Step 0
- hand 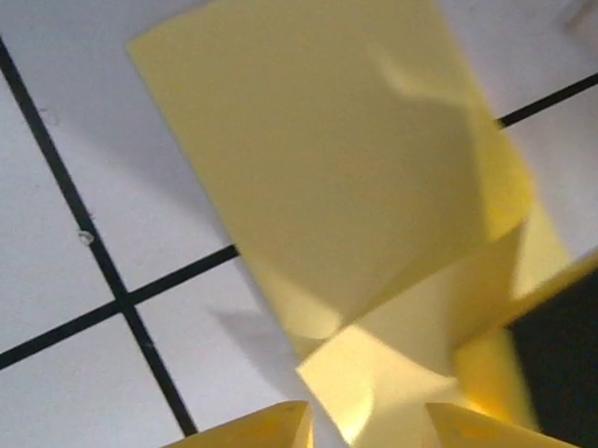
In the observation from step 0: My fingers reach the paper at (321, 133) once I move 0.5 in to the left, 1.0 in up and 3.8 in forward.
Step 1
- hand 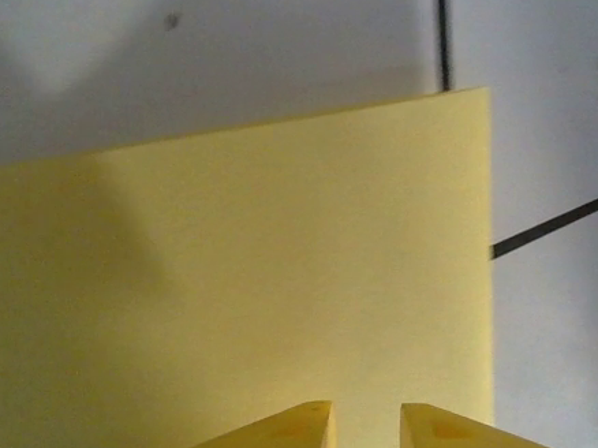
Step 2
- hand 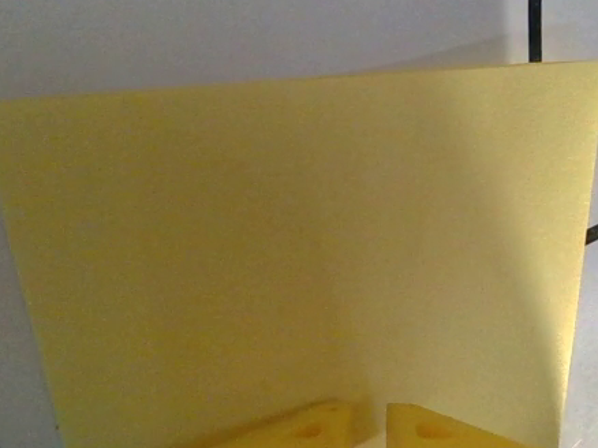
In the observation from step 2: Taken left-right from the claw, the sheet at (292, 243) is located 0.4 in to the left.
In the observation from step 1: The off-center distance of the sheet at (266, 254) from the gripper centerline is 0.7 in to the left.
